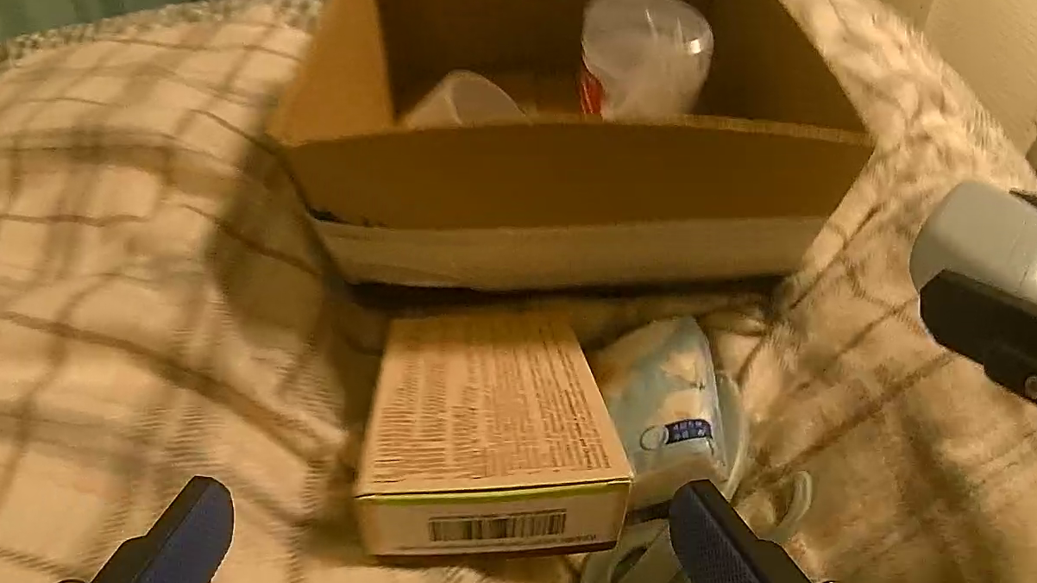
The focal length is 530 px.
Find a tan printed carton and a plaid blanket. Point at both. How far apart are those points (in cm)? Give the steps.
Tan printed carton: pixel (497, 432), depth ≈ 15.3 cm
Plaid blanket: pixel (83, 303), depth ≈ 15.7 cm
Gap in the image plane ≈ 15.0 cm
Depth gap = 15.7 - 15.3 = 0.4 cm
Distance = sqrt(gap in the image plane^2 + depth gap^2) = sqrt(15.0^2 + 0.4^2) = 15.0 cm
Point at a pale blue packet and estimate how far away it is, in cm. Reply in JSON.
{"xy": [678, 398], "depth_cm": 16.9}
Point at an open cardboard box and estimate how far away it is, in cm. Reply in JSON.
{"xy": [557, 173], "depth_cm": 16.3}
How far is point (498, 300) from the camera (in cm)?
23.3
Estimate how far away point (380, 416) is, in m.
0.162
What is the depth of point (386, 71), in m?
0.291
